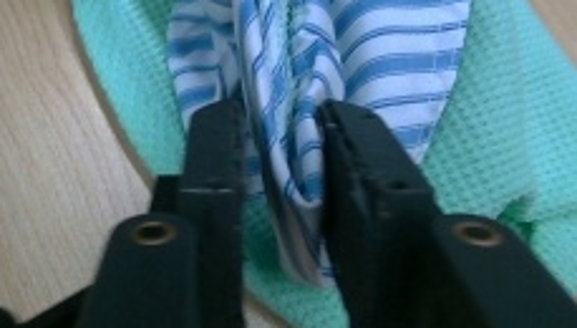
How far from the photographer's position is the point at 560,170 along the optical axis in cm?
15.2

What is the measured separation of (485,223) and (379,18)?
63 millimetres

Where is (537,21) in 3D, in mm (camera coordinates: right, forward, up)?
(74, 167, 43)

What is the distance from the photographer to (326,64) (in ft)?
0.326

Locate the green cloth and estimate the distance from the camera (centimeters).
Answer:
[532, 150], 14.9 centimeters

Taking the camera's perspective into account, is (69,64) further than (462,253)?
Yes

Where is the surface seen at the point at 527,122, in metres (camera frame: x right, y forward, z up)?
(0.062, 0.150, 0.011)

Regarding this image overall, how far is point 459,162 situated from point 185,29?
0.076m

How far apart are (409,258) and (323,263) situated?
0.022 meters

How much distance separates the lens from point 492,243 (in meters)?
0.070

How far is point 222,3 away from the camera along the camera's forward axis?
11.1cm

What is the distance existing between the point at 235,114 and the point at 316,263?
28 mm

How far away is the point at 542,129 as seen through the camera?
153 millimetres

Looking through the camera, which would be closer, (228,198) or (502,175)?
(228,198)

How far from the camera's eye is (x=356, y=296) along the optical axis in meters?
0.079

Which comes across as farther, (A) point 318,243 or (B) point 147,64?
(B) point 147,64

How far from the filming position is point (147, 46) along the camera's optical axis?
140 millimetres

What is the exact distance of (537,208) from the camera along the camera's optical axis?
14.6 centimetres
